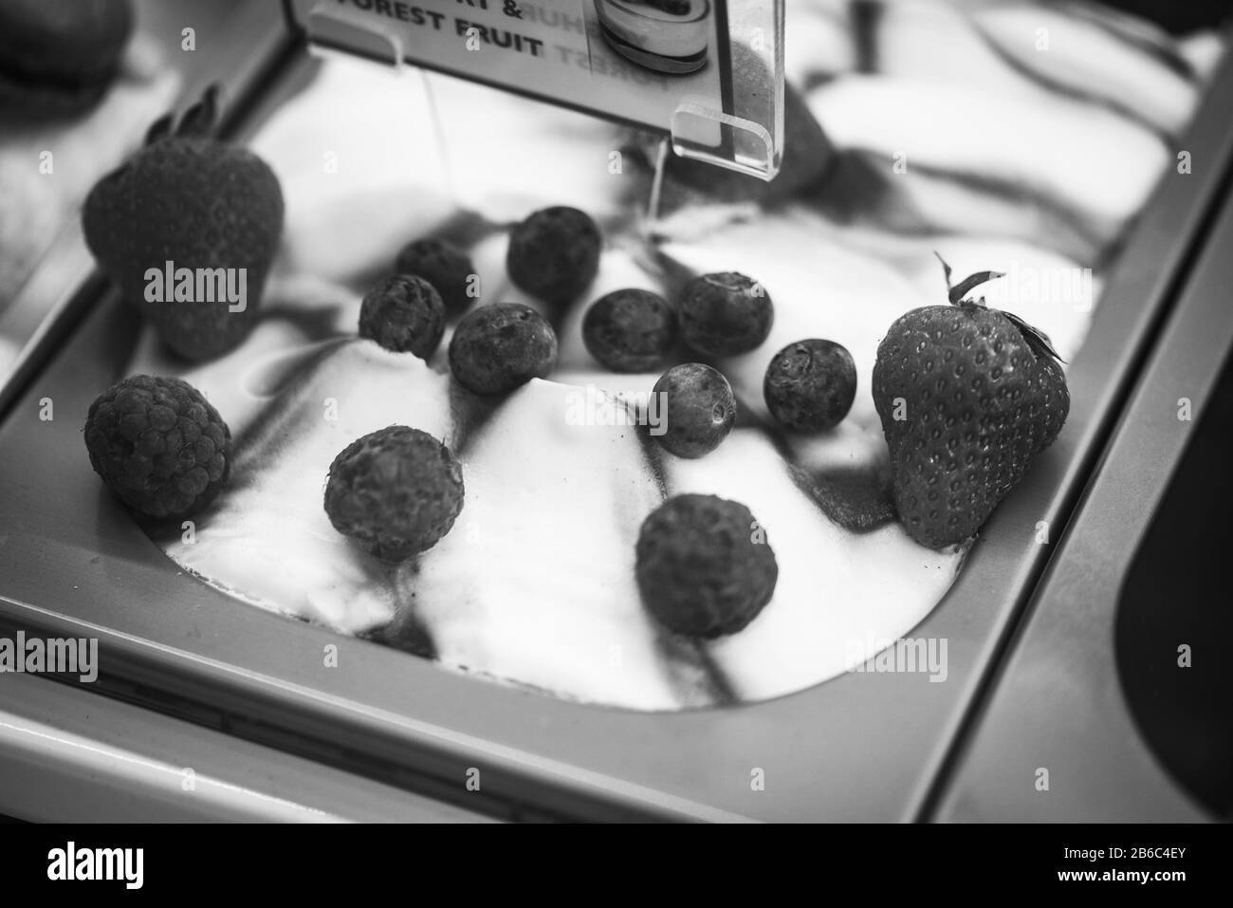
To pick up the raspberry @ (x=158, y=446), how wide is it across in cm?
=> Approx. 2.0 cm
To grasp the large strawberry @ (x=965, y=410), what opening width is needed in cm?
=> Approx. 2.9 cm
Quick question, how long is the large strawberry @ (x=965, y=410) in cm?
=> Approx. 4.3 cm
The raspberry @ (x=158, y=446) from the large strawberry @ (x=965, y=410), distance in cm?
=> Approx. 12.3 cm
